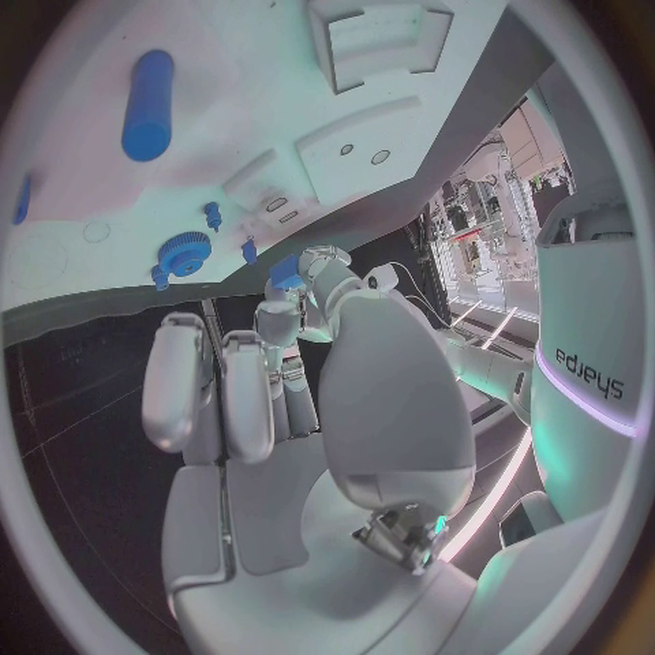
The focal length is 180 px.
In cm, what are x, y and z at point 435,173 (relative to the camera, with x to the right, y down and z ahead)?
(19.8, -21.1, 23.8)

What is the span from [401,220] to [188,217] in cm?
54.0

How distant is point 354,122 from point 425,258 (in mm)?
678

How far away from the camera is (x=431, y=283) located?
0.69 meters

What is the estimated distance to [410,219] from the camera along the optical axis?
512mm

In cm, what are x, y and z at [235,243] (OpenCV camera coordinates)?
(-11.9, -9.3, 23.0)

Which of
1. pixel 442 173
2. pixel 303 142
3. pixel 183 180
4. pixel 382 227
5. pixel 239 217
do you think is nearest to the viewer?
pixel 183 180

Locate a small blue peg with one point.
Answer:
(287, 269)

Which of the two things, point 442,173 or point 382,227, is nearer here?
point 442,173

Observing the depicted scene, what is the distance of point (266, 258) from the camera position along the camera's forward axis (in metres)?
0.35

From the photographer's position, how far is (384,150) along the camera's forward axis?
0.14 m

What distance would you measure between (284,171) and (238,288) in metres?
0.39

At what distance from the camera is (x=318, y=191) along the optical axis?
0.611 feet

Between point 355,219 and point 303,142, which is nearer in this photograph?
point 303,142

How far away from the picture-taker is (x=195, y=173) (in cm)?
9.5

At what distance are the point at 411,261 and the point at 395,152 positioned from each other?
62.4cm

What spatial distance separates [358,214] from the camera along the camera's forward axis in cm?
33.0

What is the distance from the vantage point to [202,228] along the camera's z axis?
0.16 metres
